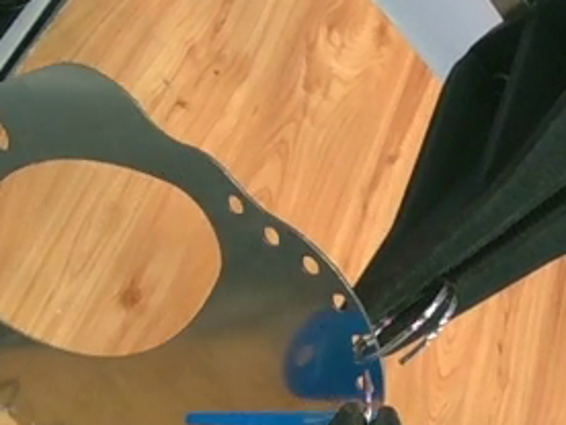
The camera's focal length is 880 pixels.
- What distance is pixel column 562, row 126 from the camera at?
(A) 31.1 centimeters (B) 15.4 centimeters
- B
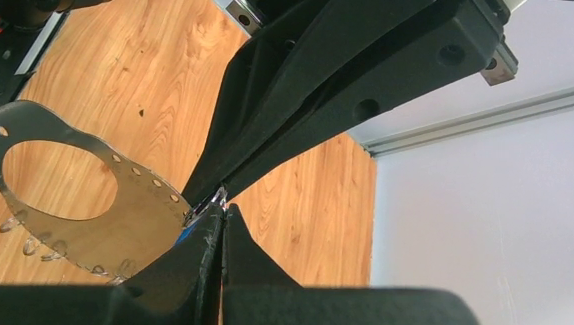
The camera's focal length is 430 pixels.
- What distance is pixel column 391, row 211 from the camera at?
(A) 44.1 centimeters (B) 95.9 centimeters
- B
